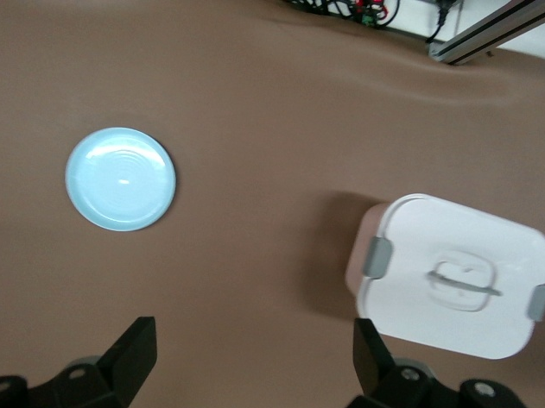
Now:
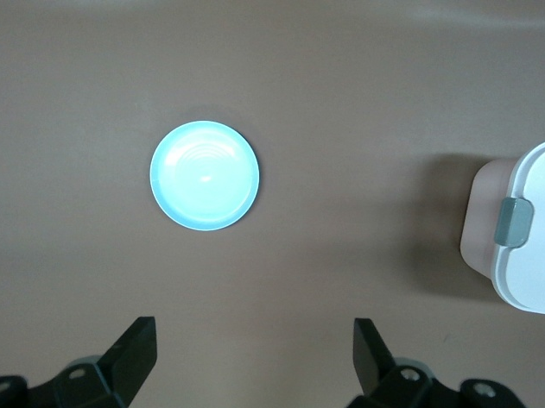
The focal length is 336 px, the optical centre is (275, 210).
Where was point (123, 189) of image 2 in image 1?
[38, 180]
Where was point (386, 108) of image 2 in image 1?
[297, 144]
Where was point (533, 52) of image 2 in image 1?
[420, 120]
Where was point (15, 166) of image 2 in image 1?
out of view
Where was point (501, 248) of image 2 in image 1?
[365, 278]
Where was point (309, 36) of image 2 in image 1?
[238, 70]
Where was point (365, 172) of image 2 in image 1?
[273, 198]
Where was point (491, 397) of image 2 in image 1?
on the gripper
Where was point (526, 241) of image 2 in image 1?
[385, 274]
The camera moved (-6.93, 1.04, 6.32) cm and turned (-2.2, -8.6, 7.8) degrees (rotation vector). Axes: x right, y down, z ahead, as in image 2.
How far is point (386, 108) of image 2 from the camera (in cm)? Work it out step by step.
In image 1: (297, 144)
Lens distortion: small
With the camera's turn undone = (297, 144) rotated by (2.2, 8.6, -7.8) degrees = (338, 123)
Disparity in x = 338 − 386 = -48 px
Pixels from centre = 338 − 275 = 63 px
Depth = (focal length × move right − pixels from centre × move ahead) ÷ disparity = (336 × (-6.93) − 63 × 6.32) ÷ (-48) = (-2328.48 − 398.16) ÷ (-48) = -2726.64 ÷ (-48) = 56.8 cm
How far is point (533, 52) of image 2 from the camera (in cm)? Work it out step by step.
In image 1: (420, 120)
Lens distortion: small
With the camera's turn undone = (420, 120) rotated by (2.2, 8.6, -7.8) degrees = (470, 74)
Disparity in x = 470 − 533 = -63 px
Pixels from centre = 470 − 275 = 195 px
Depth = (focal length × move right − pixels from centre × move ahead) ÷ disparity = (336 × (-6.93) − 195 × 6.32) ÷ (-63) = (-2328.48 − 1232.4) ÷ (-63) = -3560.88 ÷ (-63) = 56.5 cm
